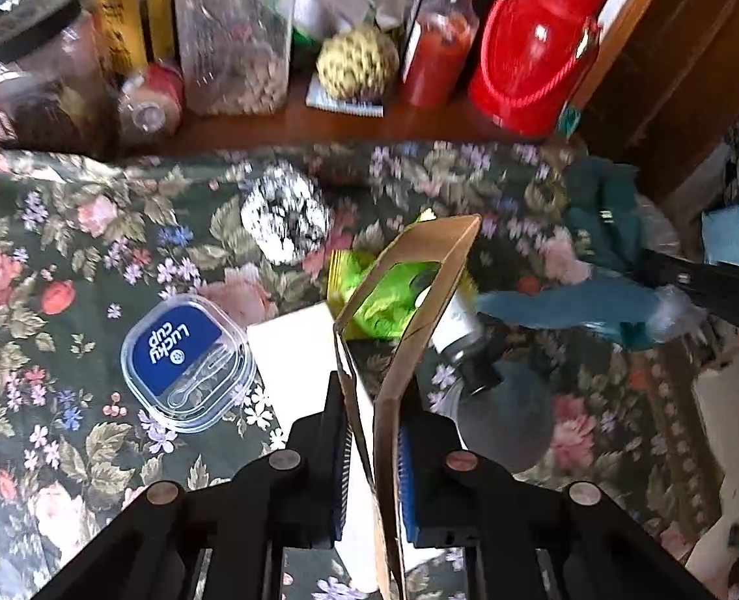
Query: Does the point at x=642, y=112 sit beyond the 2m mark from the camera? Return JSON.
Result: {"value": false}
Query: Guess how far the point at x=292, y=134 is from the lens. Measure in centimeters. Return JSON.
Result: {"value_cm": 31.3}
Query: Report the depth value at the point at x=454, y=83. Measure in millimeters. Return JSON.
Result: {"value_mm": 345}
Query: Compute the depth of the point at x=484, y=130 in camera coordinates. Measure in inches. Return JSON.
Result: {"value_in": 14.0}
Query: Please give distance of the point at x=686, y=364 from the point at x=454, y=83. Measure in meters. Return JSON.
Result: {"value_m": 0.351}
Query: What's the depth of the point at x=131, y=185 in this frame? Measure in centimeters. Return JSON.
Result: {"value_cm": 26.0}
